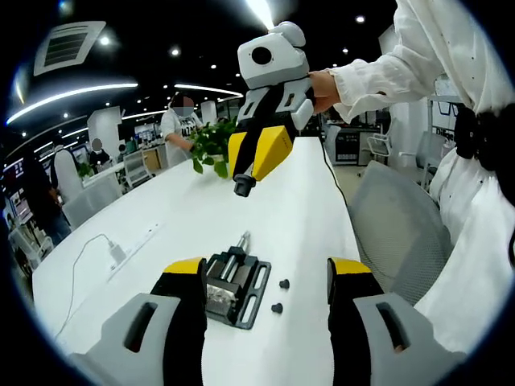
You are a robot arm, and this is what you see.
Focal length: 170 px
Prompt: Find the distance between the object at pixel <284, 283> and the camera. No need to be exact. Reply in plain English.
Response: In this image, the depth of the object at pixel <284, 283> is roughly 268 millimeters.

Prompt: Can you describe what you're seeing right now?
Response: In an office with a dark ceiling, a small metal vise-like device and two small dark pieces sit on a long white table, while a person holds a grey, black and yellow tool above it.

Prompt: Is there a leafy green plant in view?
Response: Yes, there is.

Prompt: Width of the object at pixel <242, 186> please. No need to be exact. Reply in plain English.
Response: For the object at pixel <242, 186>, the width is 17 millimeters.

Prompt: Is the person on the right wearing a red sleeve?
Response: No, the sleeve is white.

